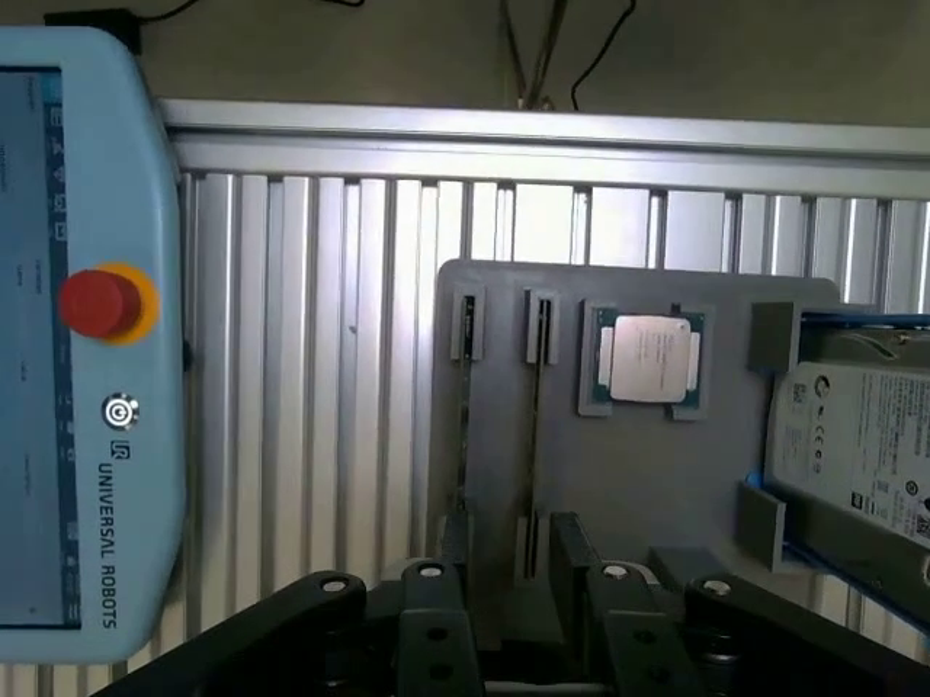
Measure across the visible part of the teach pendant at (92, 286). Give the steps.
Physical span: about 29.2 cm
Edge pixels: (92, 28), (92, 664)
Span in the image = 664 - 28 = 636 px
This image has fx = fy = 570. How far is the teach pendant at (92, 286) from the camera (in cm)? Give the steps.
Distance = focal length * physical span / span in the image = 570 * 29.2 / 636 = 26.2 cm
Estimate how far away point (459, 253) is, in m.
0.299
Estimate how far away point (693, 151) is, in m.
0.301
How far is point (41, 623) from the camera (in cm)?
27.2
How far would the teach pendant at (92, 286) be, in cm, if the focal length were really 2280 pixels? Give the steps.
Distance = focal length * physical span / span in the image = 2280 * 29.2 / 636 = 104.7 cm
